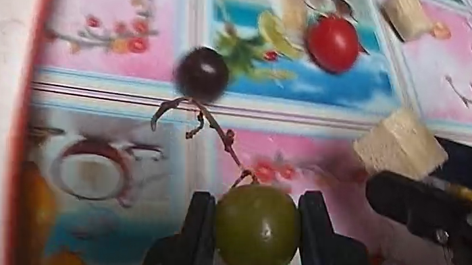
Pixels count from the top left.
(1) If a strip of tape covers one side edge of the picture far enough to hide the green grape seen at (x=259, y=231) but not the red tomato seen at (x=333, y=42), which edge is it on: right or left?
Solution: left
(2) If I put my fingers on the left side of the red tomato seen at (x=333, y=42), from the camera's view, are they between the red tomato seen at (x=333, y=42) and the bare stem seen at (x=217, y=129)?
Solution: yes
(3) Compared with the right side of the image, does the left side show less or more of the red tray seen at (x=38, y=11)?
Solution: more
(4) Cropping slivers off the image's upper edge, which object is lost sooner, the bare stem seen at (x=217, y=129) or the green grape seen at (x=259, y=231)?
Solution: the bare stem
